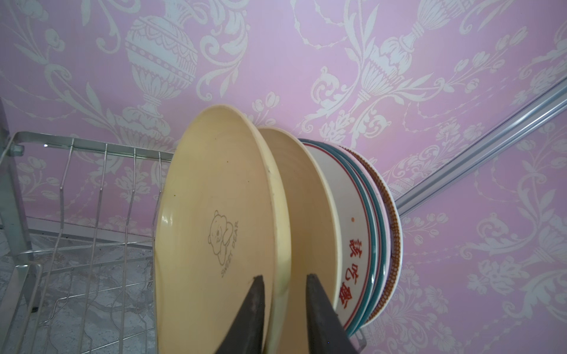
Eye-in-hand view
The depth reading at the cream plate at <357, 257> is 0.163 meters.
